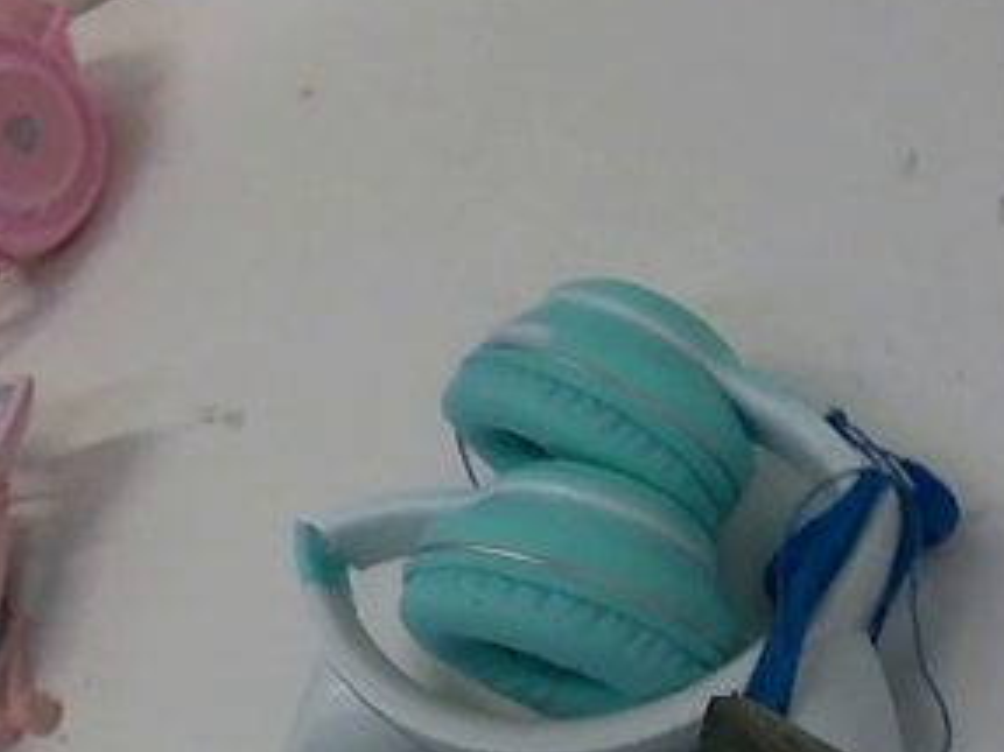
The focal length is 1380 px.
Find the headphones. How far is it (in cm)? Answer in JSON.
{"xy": [561, 582], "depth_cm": 33.1}
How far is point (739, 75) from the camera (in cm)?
47.6
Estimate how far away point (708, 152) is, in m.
0.467
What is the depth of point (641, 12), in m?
0.515
